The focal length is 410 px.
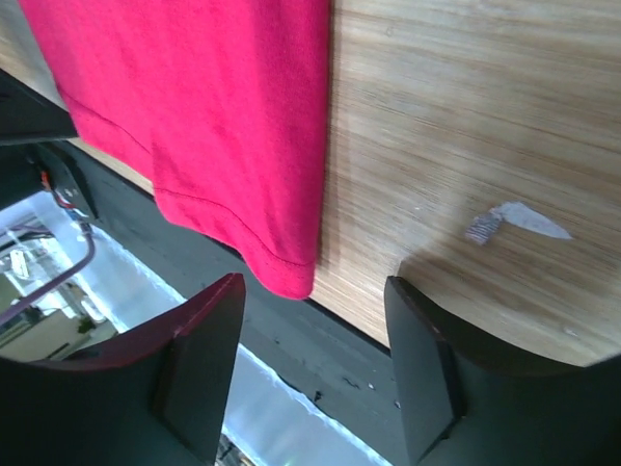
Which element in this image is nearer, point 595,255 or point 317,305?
point 595,255

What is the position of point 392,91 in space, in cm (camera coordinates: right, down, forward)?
(2.1, -3.7, 10.5)

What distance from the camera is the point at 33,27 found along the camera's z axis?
0.750 feet

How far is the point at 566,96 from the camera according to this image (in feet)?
0.257

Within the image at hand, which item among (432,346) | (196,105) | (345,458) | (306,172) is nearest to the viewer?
(432,346)

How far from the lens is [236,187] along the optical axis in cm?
17.6

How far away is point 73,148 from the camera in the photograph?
33.5cm

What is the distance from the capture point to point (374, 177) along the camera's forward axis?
12.7cm

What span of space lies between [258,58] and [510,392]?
0.110 metres

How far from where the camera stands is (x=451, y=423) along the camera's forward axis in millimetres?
71

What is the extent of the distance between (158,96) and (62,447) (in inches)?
6.16

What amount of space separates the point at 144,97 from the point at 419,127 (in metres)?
0.133

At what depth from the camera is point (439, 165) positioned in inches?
4.23

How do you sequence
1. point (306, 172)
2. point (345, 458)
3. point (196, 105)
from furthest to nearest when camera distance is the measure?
point (345, 458) > point (196, 105) > point (306, 172)

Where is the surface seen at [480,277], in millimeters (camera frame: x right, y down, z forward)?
(51, 13, 120)

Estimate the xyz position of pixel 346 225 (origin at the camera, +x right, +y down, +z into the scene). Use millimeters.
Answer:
(13, -3, 150)

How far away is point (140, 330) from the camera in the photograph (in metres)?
0.090

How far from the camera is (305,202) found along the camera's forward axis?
0.482 ft

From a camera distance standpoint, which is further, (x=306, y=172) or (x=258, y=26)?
(x=306, y=172)

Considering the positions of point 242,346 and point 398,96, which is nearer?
point 398,96

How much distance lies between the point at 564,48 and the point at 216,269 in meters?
0.227

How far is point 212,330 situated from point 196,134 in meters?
0.101

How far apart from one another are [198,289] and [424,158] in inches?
9.48
